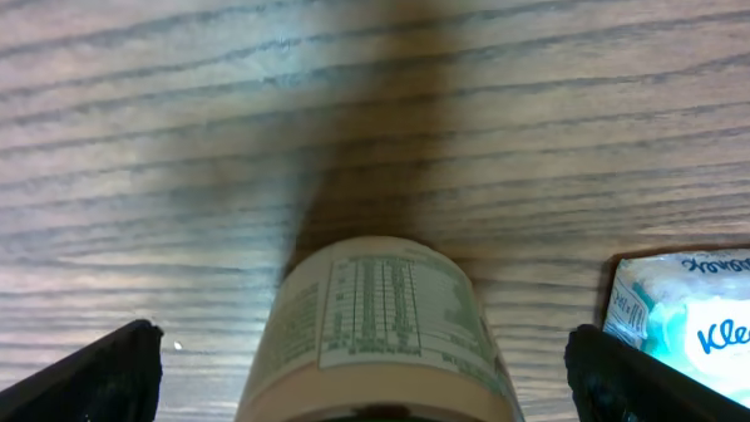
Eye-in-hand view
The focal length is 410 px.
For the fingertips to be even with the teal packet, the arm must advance 12 mm.
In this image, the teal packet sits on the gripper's right.
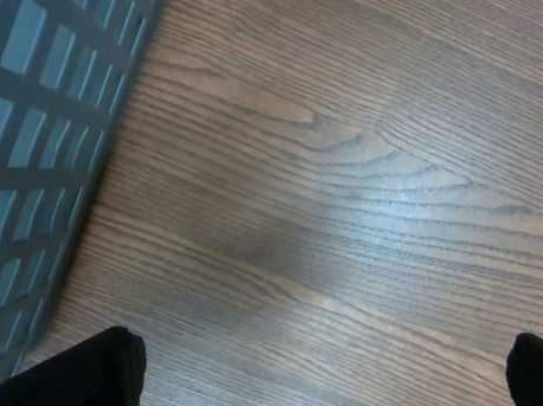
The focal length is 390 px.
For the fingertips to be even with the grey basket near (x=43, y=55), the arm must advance 91 mm.
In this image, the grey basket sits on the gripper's left.
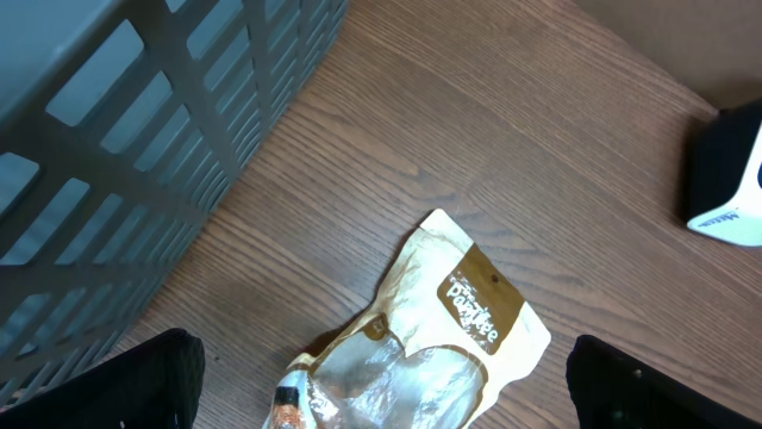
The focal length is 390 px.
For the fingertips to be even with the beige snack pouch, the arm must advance 152 mm.
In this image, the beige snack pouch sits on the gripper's right.
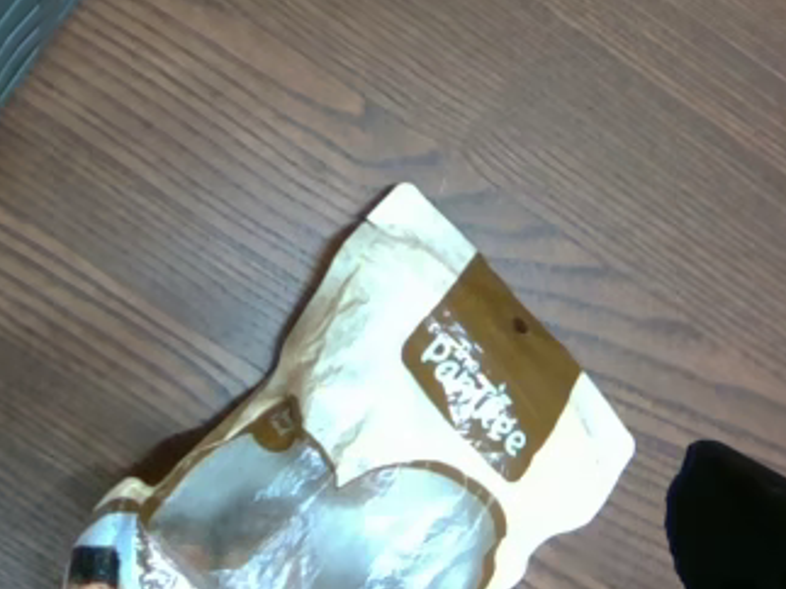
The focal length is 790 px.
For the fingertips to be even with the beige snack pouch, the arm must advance 152 mm.
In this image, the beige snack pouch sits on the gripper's right.
